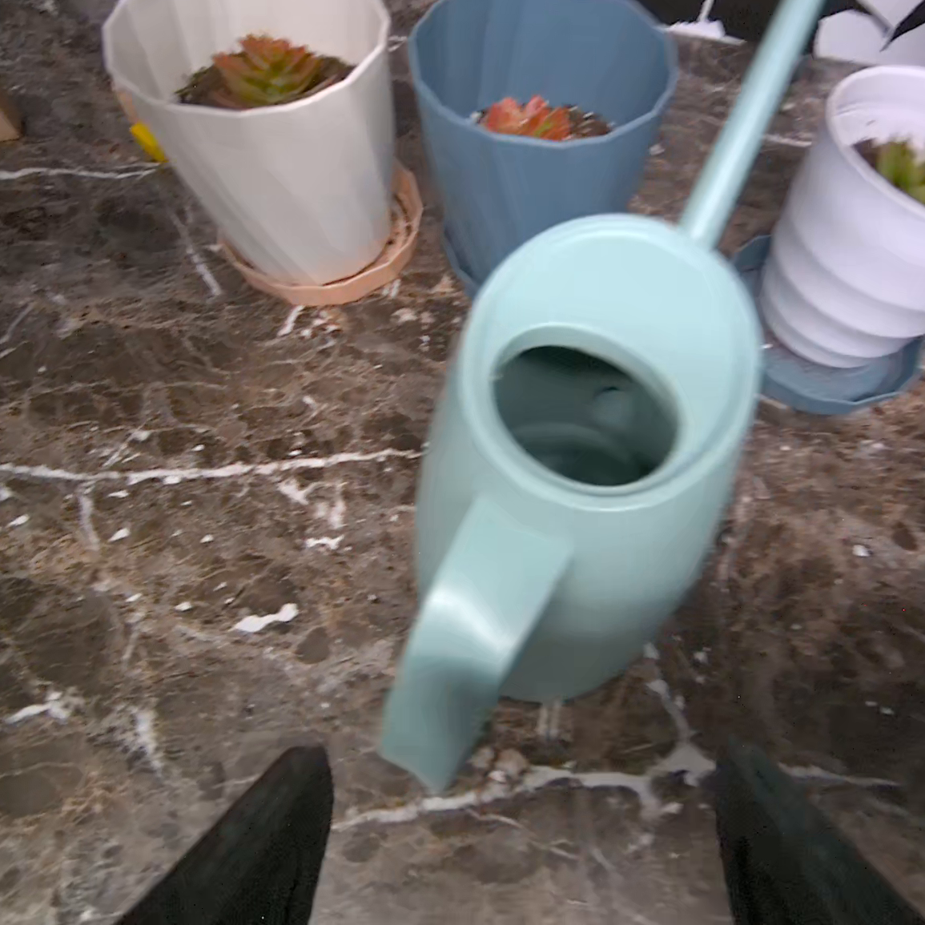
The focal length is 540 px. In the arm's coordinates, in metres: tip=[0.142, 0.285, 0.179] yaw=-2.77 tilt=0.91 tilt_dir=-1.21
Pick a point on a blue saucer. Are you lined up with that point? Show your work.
Blue saucer: at (819, 389)
Spot straight below the gripper: (510, 747)
Error right in the image ≈ 0.197 m
Error up in the image ≈ 0.195 m
Image right, in the arm's axes = (cos(yaw), sin(yaw)) = (cos(-2.77), sin(-2.77)) = (-0.932, -0.363)
Image up, in the arm's axes = (-sin(yaw), cos(yaw)) = (0.363, -0.932)
Move = error right × image right + error up × image up = 0.197 × (-0.932, -0.363) + 0.195 × (0.363, -0.932) = (-0.113, -0.253) m
New position = tip + move = (0.142, 0.285) + (-0.113, -0.253) = (0.029, 0.032) m
Distance to move = √((-0.113)² + (-0.253)²) = 0.277 m
Lined up (within 0.02 m)? 0.277 ≥ 0.02, so no
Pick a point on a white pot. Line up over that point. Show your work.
White pot: at (291, 172)
Spot straight below the gripper: (510, 747)
Error right in the image ≈ -0.115 m
Error up in the image ≈ 0.242 m
Image right, in the arm's axes = (cos(yaw), sin(yaw)) = (cos(-2.77), sin(-2.77)) = (-0.932, -0.363)
Image up, in the arm's axes = (-sin(yaw), cos(yaw)) = (0.363, -0.932)
Move = error right × image right + error up × image up = -0.115 × (-0.932, -0.363) + 0.242 × (0.363, -0.932) = (0.195, -0.184) m
New position = tip + move = (0.142, 0.285) + (0.195, -0.184) = (0.337, 0.101) m
Distance to move = √(0.195² + (-0.184)²) = 0.268 m
Already lined up (within 0.02 m)? 0.268 ≥ 0.02, so no
